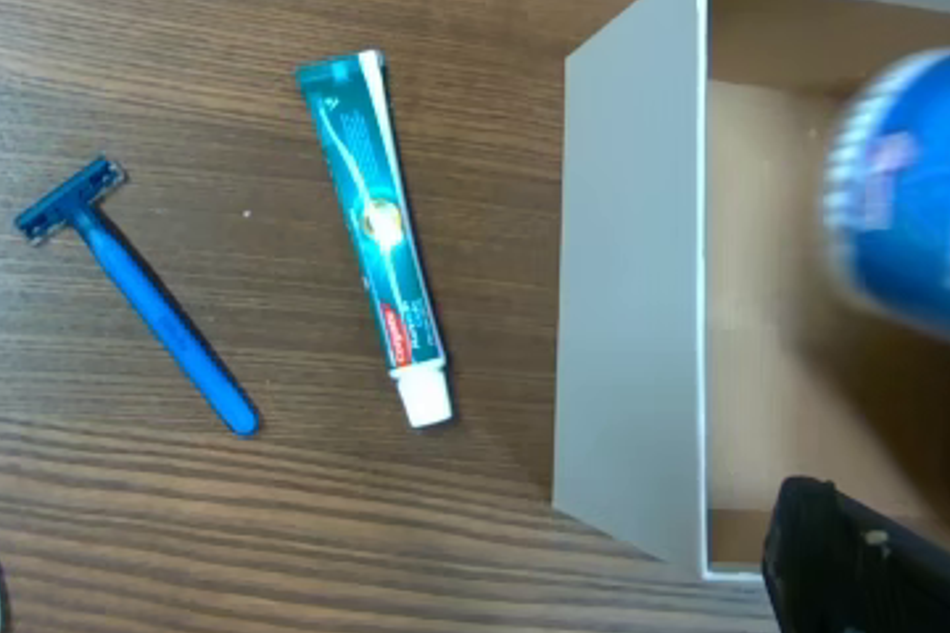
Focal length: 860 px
Input: camera to the toothpaste tube at (344, 93) distance pls
Output: Around 13.1 inches
Input: gripper pushed 4 inches where it points... still short of the blue razor at (62, 209)? Yes or no?
Output: Yes
Input: Should the end effector go left or right so it's aligned with the blue razor at (62, 209)?
Output: Left
